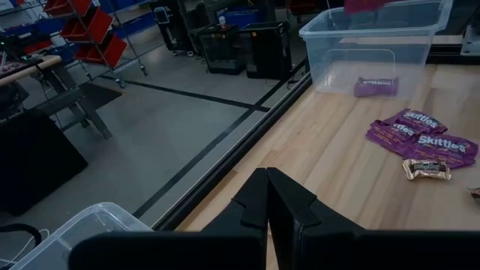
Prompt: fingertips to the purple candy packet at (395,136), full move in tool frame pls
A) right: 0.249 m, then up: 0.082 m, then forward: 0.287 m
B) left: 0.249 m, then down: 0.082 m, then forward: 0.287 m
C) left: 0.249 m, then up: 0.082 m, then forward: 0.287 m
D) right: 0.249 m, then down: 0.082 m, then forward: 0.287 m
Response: D

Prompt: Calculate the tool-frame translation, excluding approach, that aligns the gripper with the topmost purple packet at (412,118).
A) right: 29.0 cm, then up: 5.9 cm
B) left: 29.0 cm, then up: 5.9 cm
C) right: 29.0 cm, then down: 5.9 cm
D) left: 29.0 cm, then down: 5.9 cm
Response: C

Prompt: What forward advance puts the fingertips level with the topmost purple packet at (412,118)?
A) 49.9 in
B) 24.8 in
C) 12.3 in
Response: C

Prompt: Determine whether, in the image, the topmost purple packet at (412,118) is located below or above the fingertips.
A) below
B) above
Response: B

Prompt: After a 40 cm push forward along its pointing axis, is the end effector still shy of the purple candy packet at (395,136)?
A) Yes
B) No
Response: B

